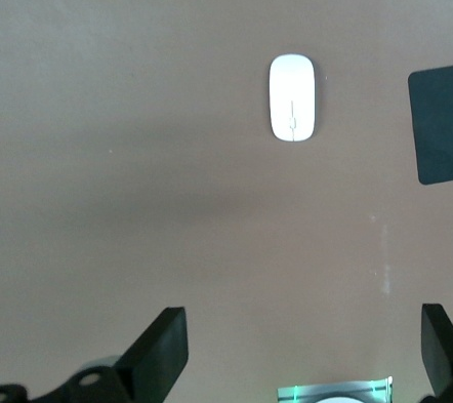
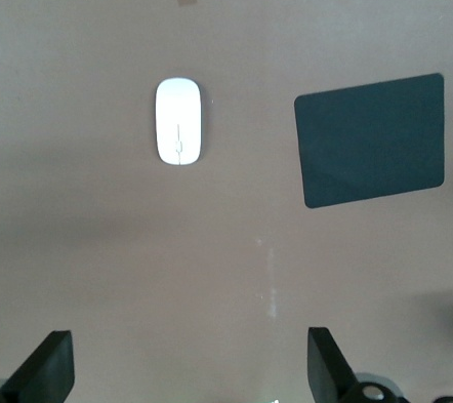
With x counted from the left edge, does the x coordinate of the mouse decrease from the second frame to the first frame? No.
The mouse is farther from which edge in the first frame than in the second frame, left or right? Left.
